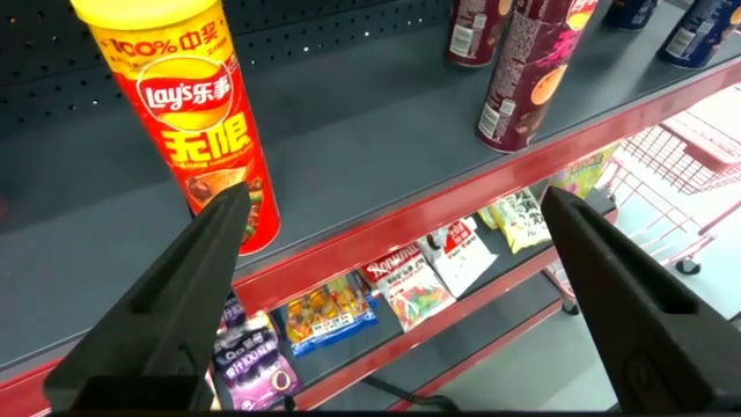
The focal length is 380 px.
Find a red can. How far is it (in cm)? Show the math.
Pixel: (204, 116)
Edge pixels: (149, 134), (242, 79)
Size in pixels = √((242 − 149)² + (134 − 79)²) = 108 px
Physical size ≈ 6.5 cm
Depth = focal length × physical size / size in pixels = 380 × 6.5 / 108 = 22.9 cm
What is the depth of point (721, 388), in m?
0.06
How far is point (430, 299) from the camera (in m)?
0.74
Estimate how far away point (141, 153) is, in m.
0.41
